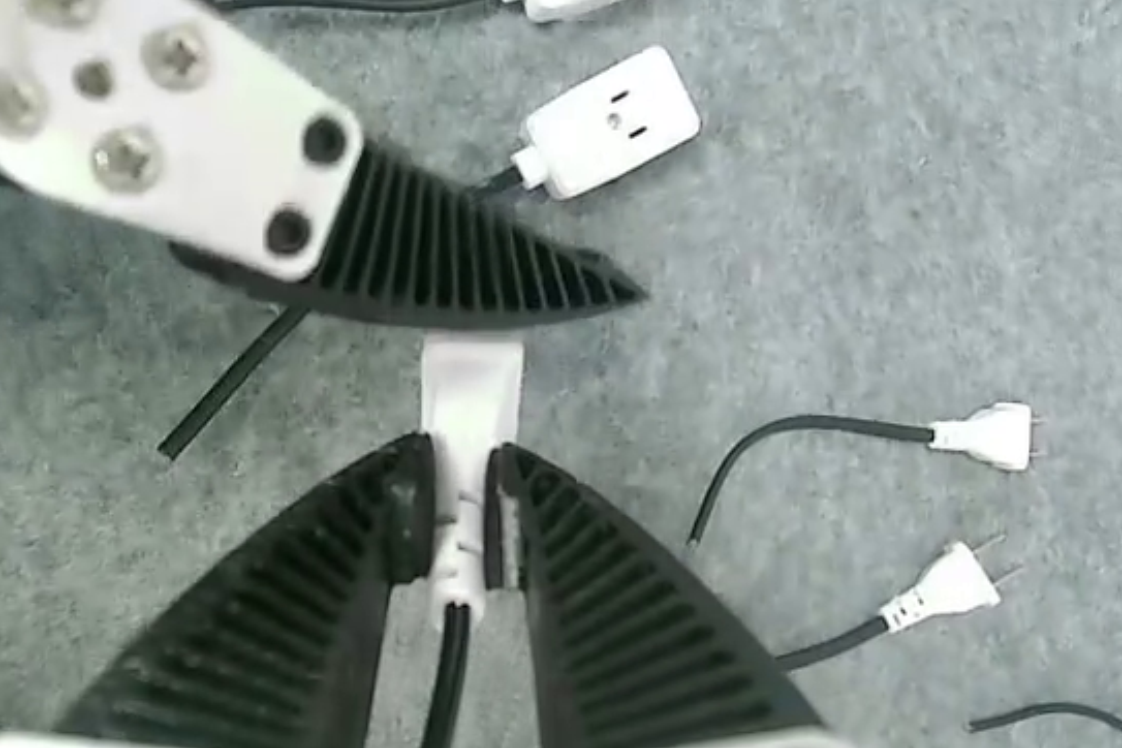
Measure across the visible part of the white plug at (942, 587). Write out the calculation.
Physical size ≈ 1.9 cm
Endpoints: (935, 561), (950, 614)
Size in pixels = √((950 − 935)² + (614 − 561)²) = 55 px
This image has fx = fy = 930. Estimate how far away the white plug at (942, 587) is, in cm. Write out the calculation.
Distance = focal length × physical size / size in pixels = 930 × 1.9 / 55 = 32.1 cm
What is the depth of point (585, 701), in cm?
8.6
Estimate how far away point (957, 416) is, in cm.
34.1
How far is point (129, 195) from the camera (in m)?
0.086
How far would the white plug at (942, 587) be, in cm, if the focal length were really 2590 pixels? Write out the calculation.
Distance = focal length × physical size / size in pixels = 2590 × 1.9 / 55 = 89.5 cm
